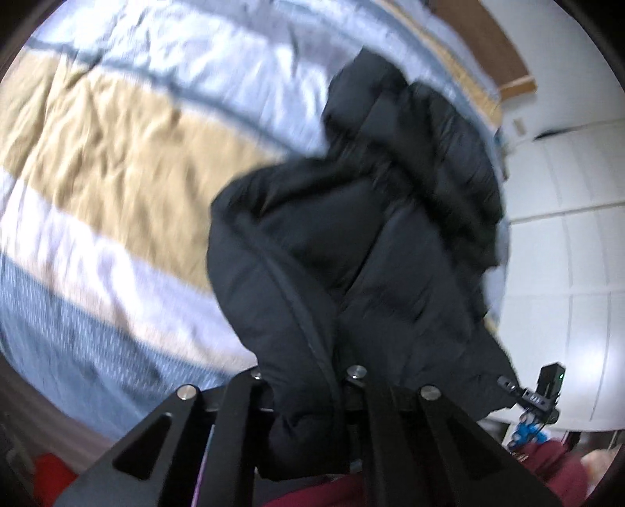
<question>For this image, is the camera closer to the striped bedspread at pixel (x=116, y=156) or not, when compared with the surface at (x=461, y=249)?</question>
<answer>yes</answer>
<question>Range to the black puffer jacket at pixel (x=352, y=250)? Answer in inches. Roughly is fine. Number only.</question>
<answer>9</answer>
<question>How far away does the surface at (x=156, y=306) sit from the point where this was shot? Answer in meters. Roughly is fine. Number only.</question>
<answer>0.19</answer>
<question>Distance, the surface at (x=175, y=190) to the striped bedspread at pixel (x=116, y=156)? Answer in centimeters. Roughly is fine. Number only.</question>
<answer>9</answer>
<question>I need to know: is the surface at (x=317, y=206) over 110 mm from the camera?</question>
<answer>yes</answer>
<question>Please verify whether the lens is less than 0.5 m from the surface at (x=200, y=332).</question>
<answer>yes</answer>
